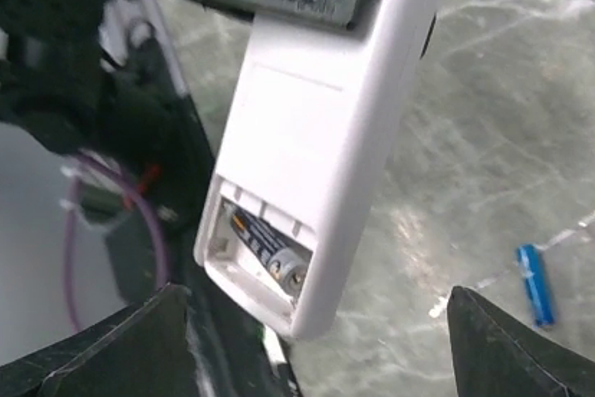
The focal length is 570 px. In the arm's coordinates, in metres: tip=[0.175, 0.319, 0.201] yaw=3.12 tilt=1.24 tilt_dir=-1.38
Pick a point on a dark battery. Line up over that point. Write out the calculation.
Dark battery: pixel (262, 239)
Going straight down, the gripper lands at: (315, 300)
Gap right in the image: about -0.012 m
Gap up in the image: about 0.018 m
Image right, in the arm's axes = (cos(yaw), sin(yaw)) = (cos(3.12), sin(3.12)) = (-1.000, 0.022)
Image up, in the arm's axes = (-sin(yaw), cos(yaw)) = (-0.022, -1.000)
Move = gap right * image right + gap up * image up = -0.012 * (-1.000, 0.022) + 0.018 * (-0.022, -1.000) = (0.012, -0.018) m
New position = tip + move = (0.175, 0.319) + (0.012, -0.018) = (0.187, 0.301) m
Distance to move = sqrt(0.012^2 + (-0.018)^2) = 0.022 m
Lined up already (within 0.02 m)? 0.022 >= 0.02, so no
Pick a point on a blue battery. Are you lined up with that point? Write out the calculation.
Blue battery: pixel (528, 253)
Going straight down, the gripper lands at: (315, 300)
Gap right in the image: about 0.018 m
Gap up in the image: about 0.051 m
Image right, in the arm's axes = (cos(yaw), sin(yaw)) = (cos(3.12), sin(3.12)) = (-1.000, 0.022)
Image up, in the arm's axes = (-sin(yaw), cos(yaw)) = (-0.022, -1.000)
Move = gap right * image right + gap up * image up = 0.018 * (-1.000, 0.022) + 0.051 * (-0.022, -1.000) = (-0.019, -0.051) m
New position = tip + move = (0.175, 0.319) + (-0.019, -0.051) = (0.156, 0.268) m
Distance to move = sqrt((-0.019)^2 + (-0.051)^2) = 0.054 m
Lined up (within 0.02 m)? 0.054 >= 0.02, so no
